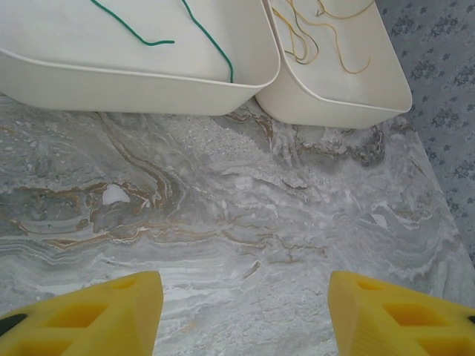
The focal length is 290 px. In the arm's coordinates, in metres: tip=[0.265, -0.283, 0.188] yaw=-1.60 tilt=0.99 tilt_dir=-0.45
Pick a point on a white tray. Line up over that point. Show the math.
White tray: pixel (70, 58)
Going straight down, the gripper lands at: (129, 300)
Gap right in the image ~ -0.086 m
Gap up in the image ~ 0.199 m
Image right, in the arm's axes = (cos(yaw), sin(yaw)) = (cos(-1.60), sin(-1.60)) = (-0.029, -1.000)
Image up, in the arm's axes = (-sin(yaw), cos(yaw)) = (1.000, -0.029)
Move = gap right * image right + gap up * image up = -0.086 * (-0.029, -1.000) + 0.199 * (1.000, -0.029) = (0.201, 0.080) m
Goal = tip + move = (0.265, -0.283) + (0.201, 0.080) = (0.466, -0.203) m
Distance to move = sqrt(0.201**2 + 0.080**2) = 0.216 m
Lined up already (within 0.02 m)? 0.216 >= 0.02, so no
